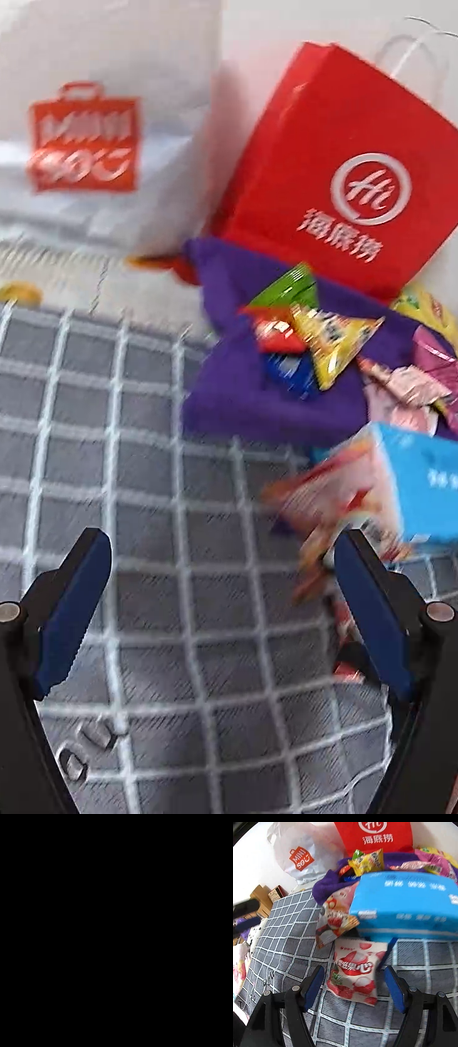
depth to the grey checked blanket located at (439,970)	0.09m.
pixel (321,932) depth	0.13m.
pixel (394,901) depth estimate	0.09m.
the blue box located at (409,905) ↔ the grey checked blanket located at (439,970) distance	0.09m.
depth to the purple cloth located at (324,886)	0.20m.
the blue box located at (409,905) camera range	0.09m.
